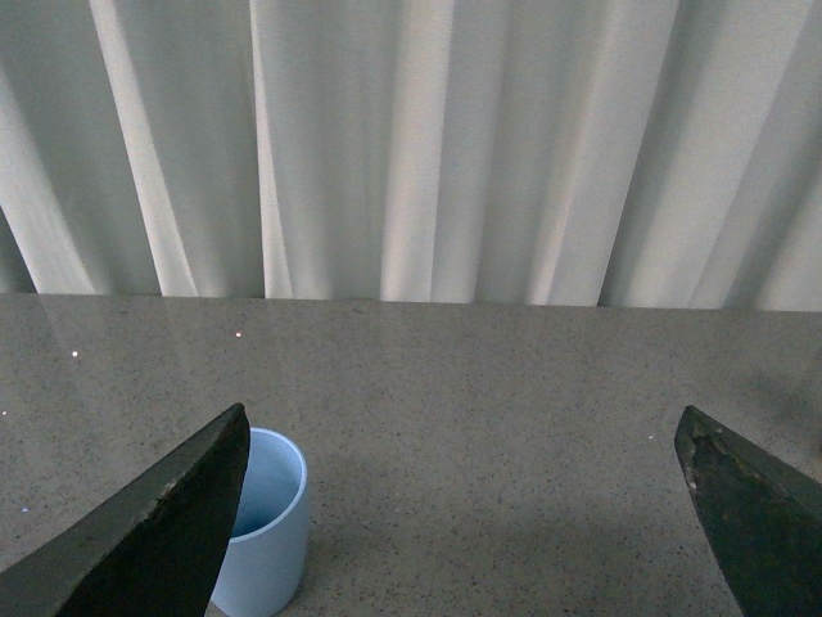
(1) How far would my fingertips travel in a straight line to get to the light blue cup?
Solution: The light blue cup is 23.5 cm away.
